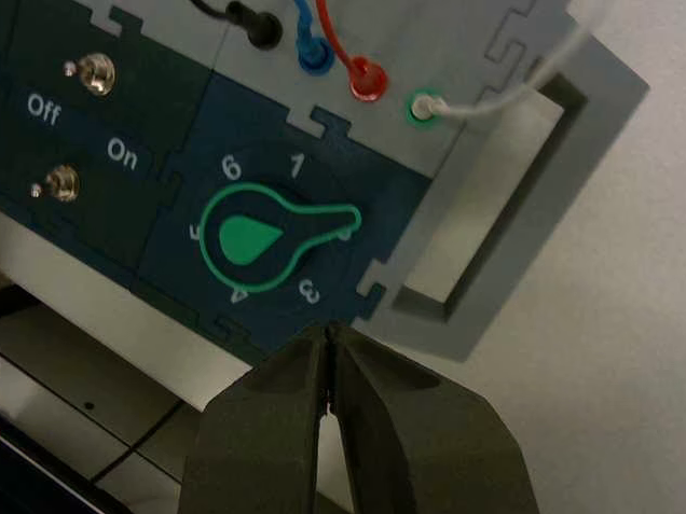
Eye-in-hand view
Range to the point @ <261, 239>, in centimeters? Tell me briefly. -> Looks like 17.6 cm.
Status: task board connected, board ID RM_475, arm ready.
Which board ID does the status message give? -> RM_475
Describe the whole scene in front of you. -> A panel of dark and grey interlocking puzzle-like pieces sits at an angle on a pale surface, with a green-outlined pointer on a numbered dial near its middle. Toggle switches marked Off and On are on the left, and black, blue, red and white cables plug in along the top. Your dark gripper fingers reach in from the bottom edge.
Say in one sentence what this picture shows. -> It shows a close view from above your dark gripper of a tilted panel with a numbered dial, metal toggle switches and coloured plugs with cables.
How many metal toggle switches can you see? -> There are two metal toggle switches.
